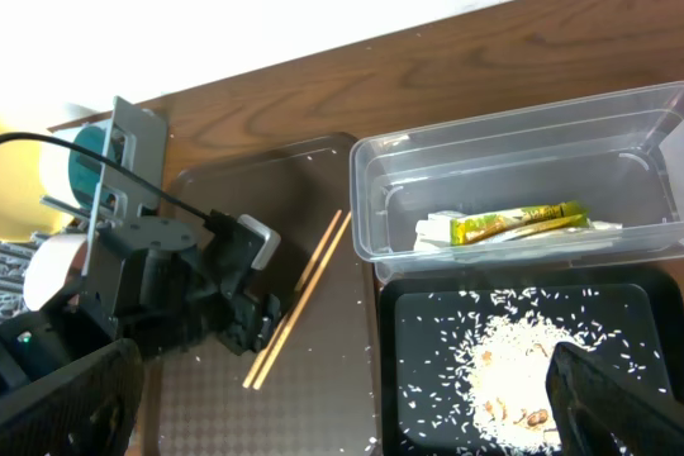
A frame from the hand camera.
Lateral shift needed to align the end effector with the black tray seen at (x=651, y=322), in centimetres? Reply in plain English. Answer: Compared with the fingertips, the black tray sits off to the side by 29.1 cm right.
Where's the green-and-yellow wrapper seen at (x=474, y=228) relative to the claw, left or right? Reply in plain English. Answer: Compared with the jaws, the green-and-yellow wrapper seen at (x=474, y=228) is off to the right.
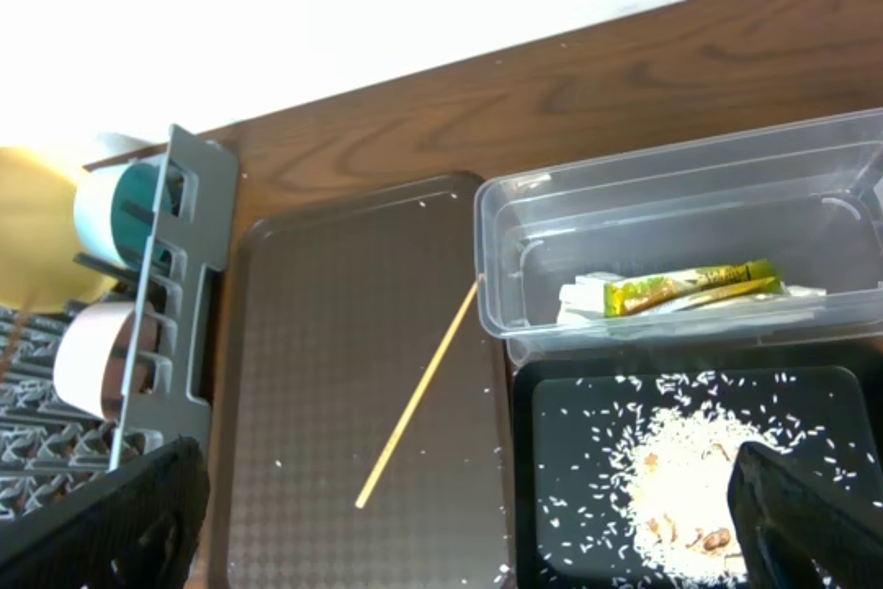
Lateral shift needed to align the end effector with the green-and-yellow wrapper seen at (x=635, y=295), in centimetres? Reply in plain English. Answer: Compared with the fingertips, the green-and-yellow wrapper seen at (x=635, y=295) sits off to the side by 13.8 cm right.
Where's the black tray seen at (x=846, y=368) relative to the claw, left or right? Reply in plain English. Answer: Compared with the jaws, the black tray seen at (x=846, y=368) is off to the right.
